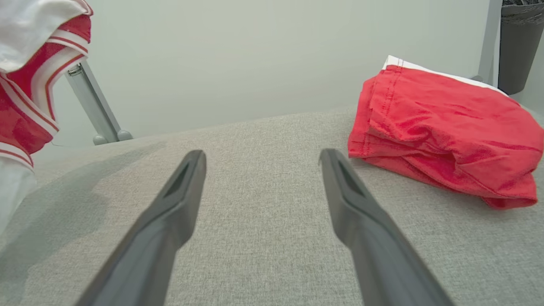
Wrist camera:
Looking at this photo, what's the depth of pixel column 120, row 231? about 10.4in
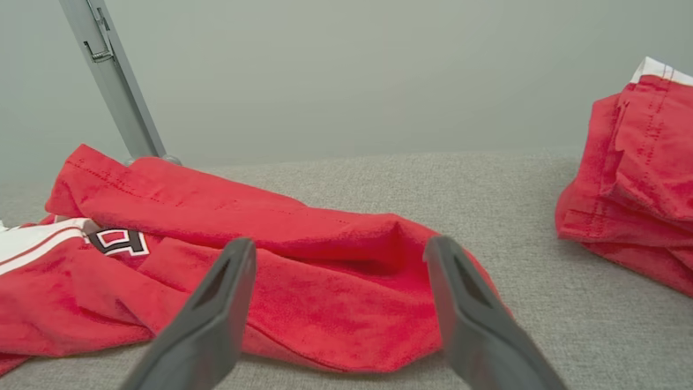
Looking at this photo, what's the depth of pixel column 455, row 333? about 3.3in
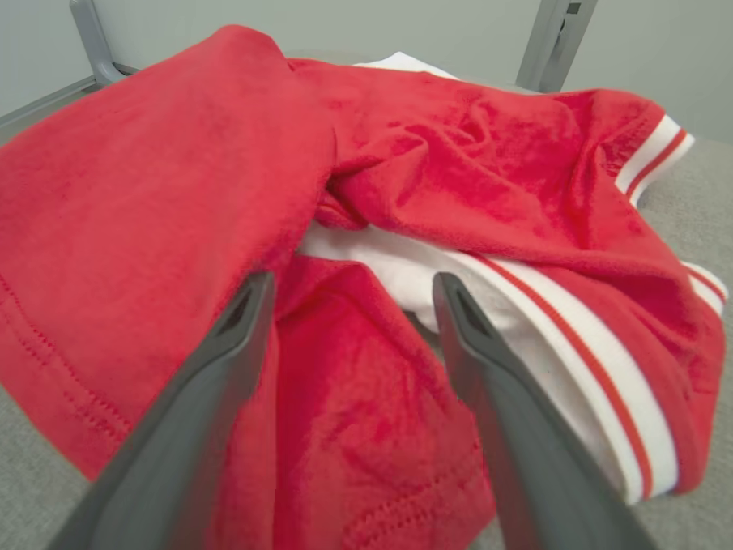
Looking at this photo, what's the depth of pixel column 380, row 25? about 22.4in
